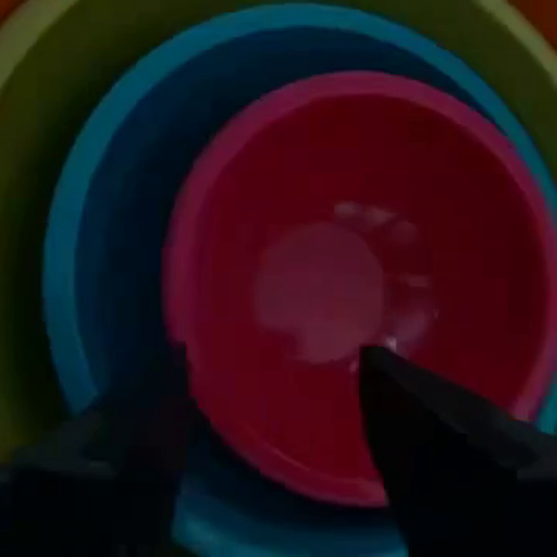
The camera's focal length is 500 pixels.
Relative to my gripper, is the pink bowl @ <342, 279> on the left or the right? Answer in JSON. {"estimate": "right"}
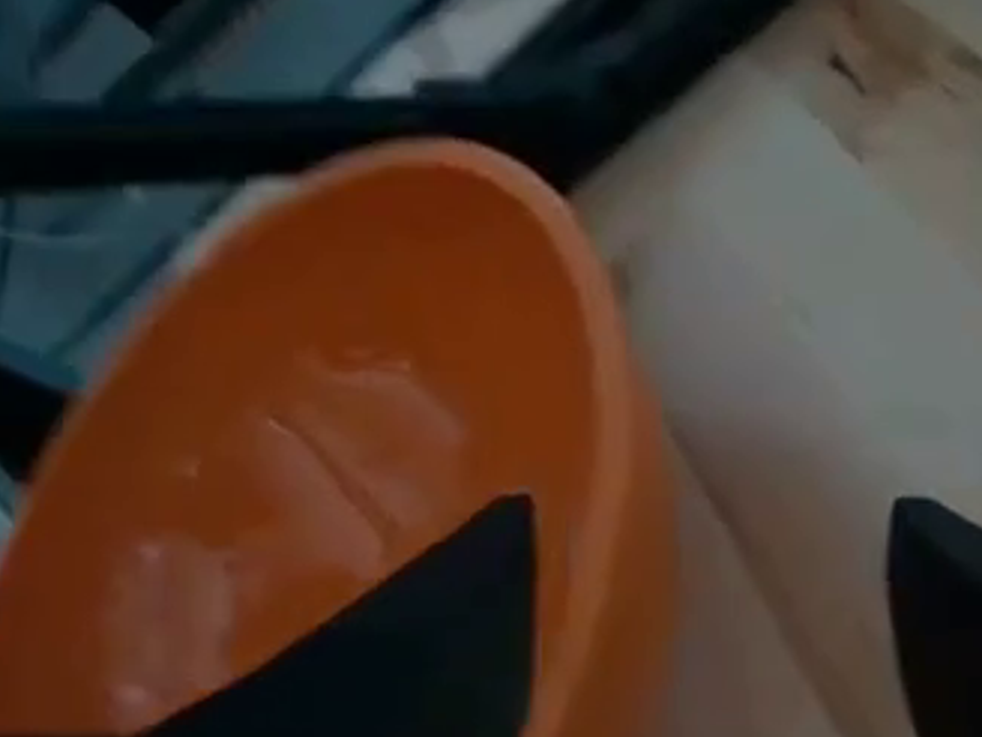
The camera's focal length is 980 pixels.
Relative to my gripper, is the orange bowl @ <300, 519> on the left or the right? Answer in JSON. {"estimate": "left"}
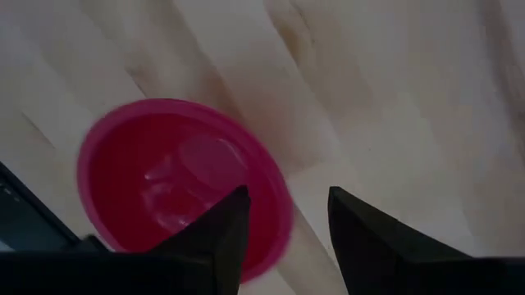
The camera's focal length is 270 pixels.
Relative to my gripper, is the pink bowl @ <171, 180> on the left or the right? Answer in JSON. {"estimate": "left"}
